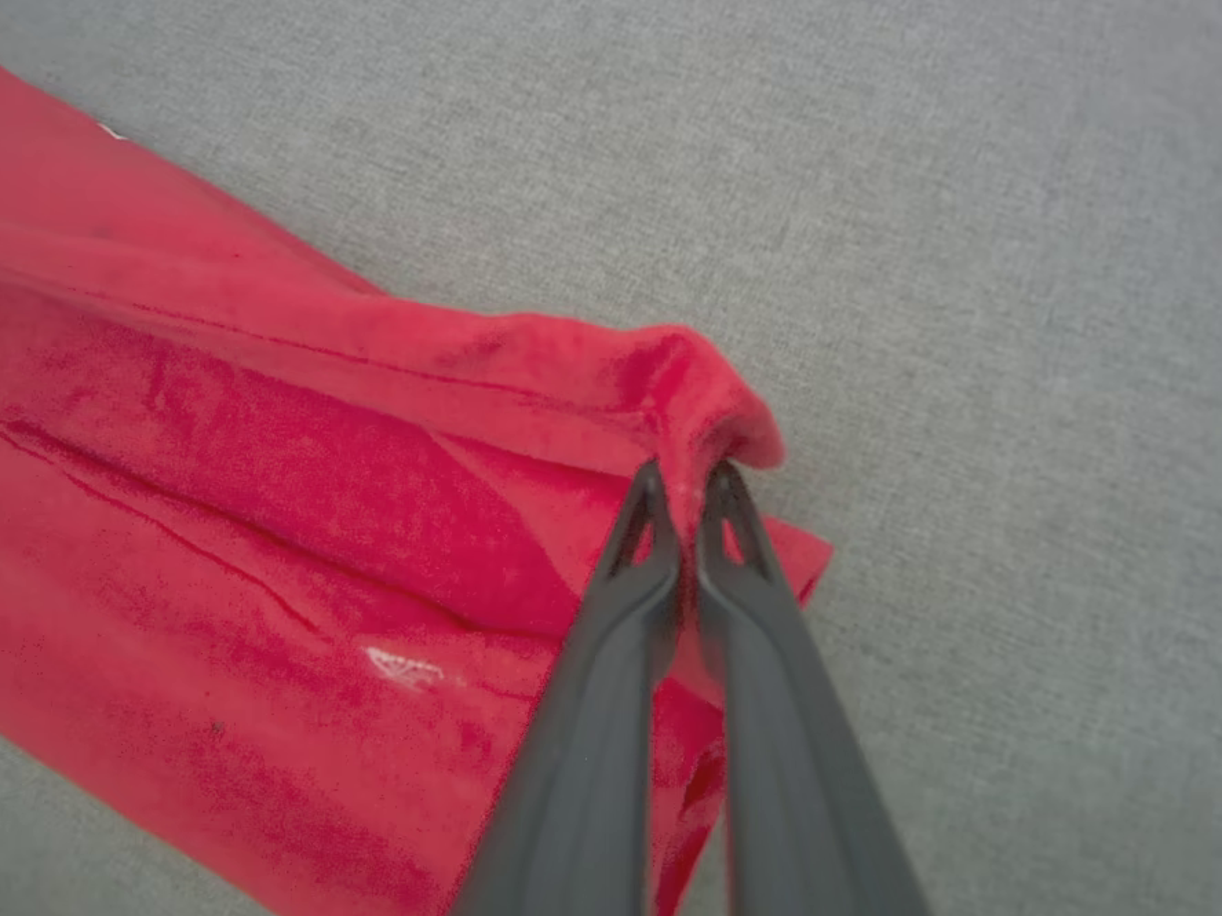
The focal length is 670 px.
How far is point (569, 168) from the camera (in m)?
0.198
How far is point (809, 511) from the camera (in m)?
0.168
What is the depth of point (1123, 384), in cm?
17.6
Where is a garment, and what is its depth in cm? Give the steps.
Pixel: (148, 500)
Endpoints: (49, 766), (281, 229)
Size in the image = √((281 − 49)² + (766 − 229)²) = 585 px
Actual size ≈ 15.5 cm
Distance = focal length × actual size ÷ size in the image = 670 × 15.5 ÷ 585 = 17.8 cm
